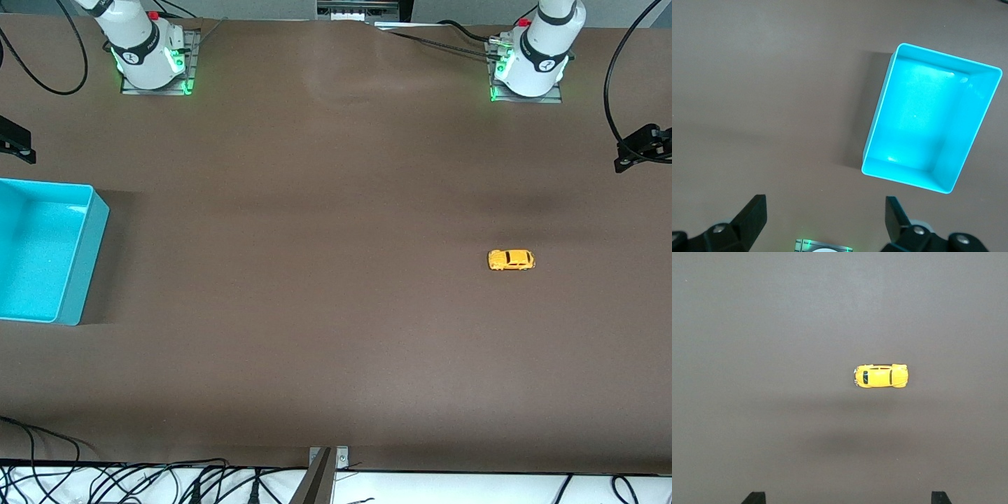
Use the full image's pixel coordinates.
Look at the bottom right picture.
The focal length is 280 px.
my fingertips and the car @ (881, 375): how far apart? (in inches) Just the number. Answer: 15.7
